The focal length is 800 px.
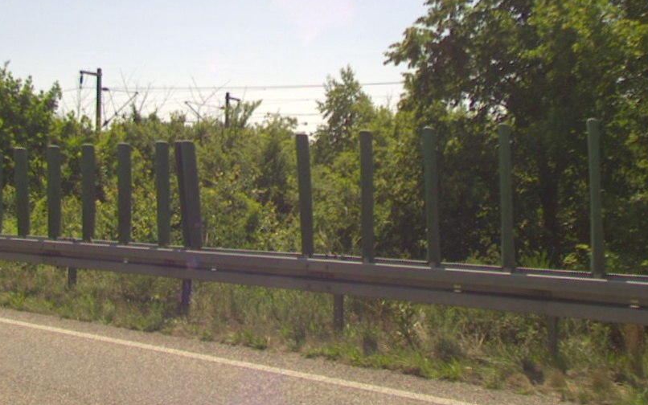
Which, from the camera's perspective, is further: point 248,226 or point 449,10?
point 248,226

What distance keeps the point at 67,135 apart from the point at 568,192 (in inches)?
539

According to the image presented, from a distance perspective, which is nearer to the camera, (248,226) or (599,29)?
(599,29)

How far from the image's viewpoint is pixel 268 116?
90.6ft

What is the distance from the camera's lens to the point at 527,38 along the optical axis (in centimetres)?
1271

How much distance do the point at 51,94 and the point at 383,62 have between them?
12736 mm

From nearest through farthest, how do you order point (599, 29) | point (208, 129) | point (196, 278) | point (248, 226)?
point (196, 278) < point (599, 29) < point (248, 226) < point (208, 129)

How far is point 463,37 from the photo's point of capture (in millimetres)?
13980

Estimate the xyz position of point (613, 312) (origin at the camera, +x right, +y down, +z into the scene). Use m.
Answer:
(2.07, 0.78, 6.33)

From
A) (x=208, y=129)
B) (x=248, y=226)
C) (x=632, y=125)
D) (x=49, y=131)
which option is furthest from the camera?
(x=208, y=129)

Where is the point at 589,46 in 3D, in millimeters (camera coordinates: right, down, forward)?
(3316, -1946, 10816)

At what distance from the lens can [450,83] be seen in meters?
14.4

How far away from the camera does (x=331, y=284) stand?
25.0 feet

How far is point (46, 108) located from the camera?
22.6 metres

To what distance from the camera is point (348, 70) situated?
86.6ft

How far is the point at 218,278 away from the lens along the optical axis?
8.30 metres

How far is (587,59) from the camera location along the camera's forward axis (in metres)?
11.6

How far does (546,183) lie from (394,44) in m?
3.70

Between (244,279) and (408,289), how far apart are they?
5.90ft

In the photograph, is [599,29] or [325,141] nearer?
[599,29]

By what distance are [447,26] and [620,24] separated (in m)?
3.76

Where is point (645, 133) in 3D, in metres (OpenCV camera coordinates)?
(4.57, -0.99, 12.50)

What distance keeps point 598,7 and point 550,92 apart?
6.23 ft
